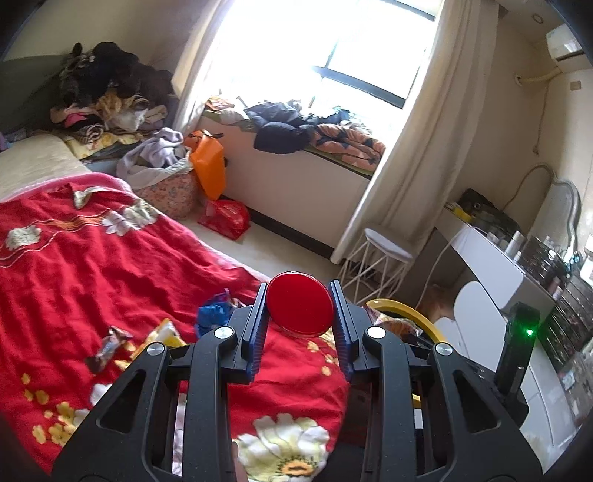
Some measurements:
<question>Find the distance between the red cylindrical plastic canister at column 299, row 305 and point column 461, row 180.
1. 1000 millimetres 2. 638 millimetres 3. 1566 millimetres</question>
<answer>3</answer>
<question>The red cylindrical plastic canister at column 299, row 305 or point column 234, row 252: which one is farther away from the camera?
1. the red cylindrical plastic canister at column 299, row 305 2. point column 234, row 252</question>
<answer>2</answer>
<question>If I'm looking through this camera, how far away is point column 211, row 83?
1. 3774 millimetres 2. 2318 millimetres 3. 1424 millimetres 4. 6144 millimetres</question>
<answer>3</answer>
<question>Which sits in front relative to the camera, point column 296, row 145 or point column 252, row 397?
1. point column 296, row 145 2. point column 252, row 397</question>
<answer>2</answer>
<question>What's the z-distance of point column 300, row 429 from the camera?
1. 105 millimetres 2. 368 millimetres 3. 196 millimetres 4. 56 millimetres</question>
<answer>3</answer>
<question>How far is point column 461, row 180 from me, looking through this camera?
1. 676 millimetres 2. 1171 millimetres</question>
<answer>2</answer>
